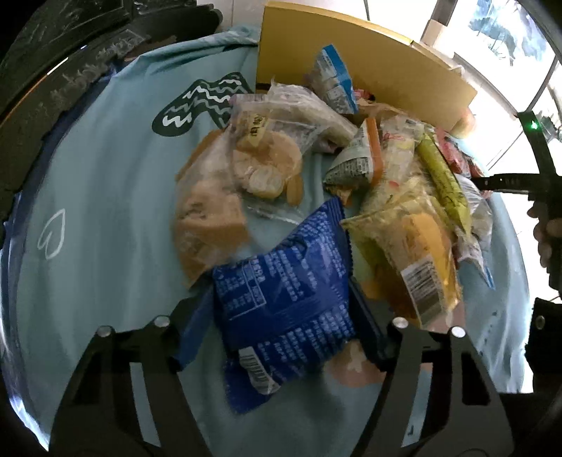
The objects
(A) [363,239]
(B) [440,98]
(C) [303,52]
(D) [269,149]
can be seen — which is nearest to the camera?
(A) [363,239]

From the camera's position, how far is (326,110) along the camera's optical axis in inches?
6.39

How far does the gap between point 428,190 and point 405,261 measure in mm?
99

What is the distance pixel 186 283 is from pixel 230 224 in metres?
0.05

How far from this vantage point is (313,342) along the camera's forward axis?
0.285 feet

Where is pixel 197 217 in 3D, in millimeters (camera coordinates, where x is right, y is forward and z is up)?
(-44, 110, 3)

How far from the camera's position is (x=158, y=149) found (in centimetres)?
17.8

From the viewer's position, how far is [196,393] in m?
0.09

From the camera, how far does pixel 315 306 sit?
0.299ft

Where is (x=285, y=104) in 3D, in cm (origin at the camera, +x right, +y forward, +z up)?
(0.4, 15.0, 9.3)

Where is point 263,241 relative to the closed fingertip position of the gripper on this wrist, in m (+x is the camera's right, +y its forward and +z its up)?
(-0.011, 0.016, 0.023)

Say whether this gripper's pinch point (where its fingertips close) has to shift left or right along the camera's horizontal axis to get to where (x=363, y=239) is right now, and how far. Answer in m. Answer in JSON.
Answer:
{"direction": "right", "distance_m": 0.052}

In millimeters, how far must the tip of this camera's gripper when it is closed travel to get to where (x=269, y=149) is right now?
93

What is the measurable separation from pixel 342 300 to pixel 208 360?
0.09 m

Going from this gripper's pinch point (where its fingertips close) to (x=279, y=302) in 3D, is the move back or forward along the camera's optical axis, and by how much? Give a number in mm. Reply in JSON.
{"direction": "back", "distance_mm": 38}

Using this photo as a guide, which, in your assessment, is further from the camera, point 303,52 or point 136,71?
point 136,71

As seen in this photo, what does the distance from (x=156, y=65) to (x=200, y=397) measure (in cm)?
43.4

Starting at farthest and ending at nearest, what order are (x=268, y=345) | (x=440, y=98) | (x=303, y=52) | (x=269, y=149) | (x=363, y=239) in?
(x=440, y=98) → (x=303, y=52) → (x=269, y=149) → (x=363, y=239) → (x=268, y=345)

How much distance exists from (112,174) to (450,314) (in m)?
0.34

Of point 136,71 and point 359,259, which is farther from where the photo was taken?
point 136,71

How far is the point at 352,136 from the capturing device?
6.73 inches

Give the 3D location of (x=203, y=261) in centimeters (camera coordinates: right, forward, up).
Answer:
(-4.3, 11.4, -2.1)

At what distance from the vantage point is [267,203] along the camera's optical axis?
0.16 meters

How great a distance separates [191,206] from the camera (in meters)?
0.11

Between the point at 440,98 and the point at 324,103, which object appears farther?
the point at 440,98

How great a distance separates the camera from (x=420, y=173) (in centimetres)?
17.0

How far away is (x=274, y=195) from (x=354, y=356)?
0.405ft
